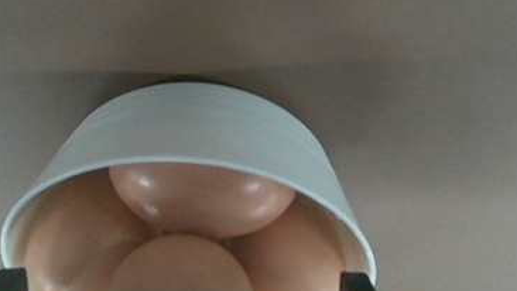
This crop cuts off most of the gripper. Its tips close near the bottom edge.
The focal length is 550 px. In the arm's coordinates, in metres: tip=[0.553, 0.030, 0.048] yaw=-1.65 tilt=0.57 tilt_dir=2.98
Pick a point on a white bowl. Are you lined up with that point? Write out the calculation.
White bowl: pixel (194, 127)
Going straight down, the gripper lands at: (189, 285)
Error right in the picture ≈ 0.001 m
Error up in the picture ≈ 0.046 m
Picture right, in the arm's axes = (cos(yaw), sin(yaw)) = (cos(-1.65), sin(-1.65)) = (-0.079, -0.997)
Picture up, in the arm's axes = (-sin(yaw), cos(yaw)) = (0.997, -0.079)
Move = error right × picture right + error up × picture up = 0.001 × (-0.079, -0.997) + 0.046 × (0.997, -0.079) = (0.046, -0.005) m
Target = tip + move = (0.553, 0.030) + (0.046, -0.005) = (0.599, 0.025) m
Distance to move = √(0.046² + (-0.005)²) = 0.046 m
Lined up (within 0.02 m)? 0.046 ≥ 0.02, so no
